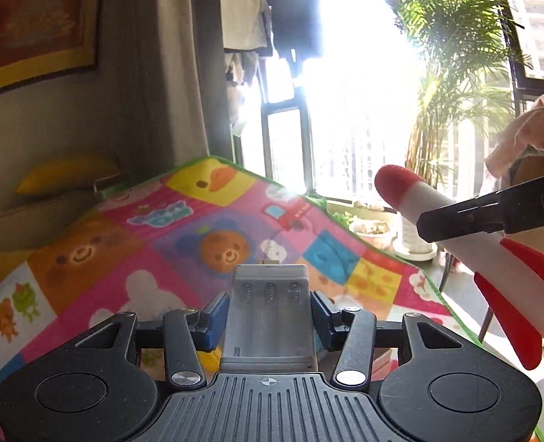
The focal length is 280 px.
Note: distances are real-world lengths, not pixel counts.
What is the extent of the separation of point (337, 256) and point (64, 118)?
3.856 feet

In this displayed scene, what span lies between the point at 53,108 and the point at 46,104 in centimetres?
4.0

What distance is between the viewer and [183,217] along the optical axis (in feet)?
1.74

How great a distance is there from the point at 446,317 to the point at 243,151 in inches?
139.40

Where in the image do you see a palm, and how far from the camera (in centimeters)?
[451,95], 129.6 centimeters

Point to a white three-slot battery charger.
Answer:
(269,293)

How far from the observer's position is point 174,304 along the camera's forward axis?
1.268 feet

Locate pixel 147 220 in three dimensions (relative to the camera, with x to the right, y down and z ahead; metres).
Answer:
(-0.241, -0.002, 0.505)

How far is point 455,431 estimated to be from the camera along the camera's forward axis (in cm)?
3.5

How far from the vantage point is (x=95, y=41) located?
860mm

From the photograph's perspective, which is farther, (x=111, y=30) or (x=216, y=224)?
(x=111, y=30)

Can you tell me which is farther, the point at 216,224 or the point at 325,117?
the point at 325,117

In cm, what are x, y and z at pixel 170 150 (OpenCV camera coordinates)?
(-26.0, -18.2, 66.9)

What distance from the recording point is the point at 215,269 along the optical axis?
0.44 metres

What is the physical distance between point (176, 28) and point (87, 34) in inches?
27.69

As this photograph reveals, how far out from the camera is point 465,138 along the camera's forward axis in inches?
52.91

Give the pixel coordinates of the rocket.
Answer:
[476, 254]

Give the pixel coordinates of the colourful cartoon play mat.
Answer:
(118, 267)

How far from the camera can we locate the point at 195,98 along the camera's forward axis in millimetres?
651

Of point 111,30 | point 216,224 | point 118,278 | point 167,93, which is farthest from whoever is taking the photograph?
point 111,30

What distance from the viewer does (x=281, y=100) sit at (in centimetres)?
287.9
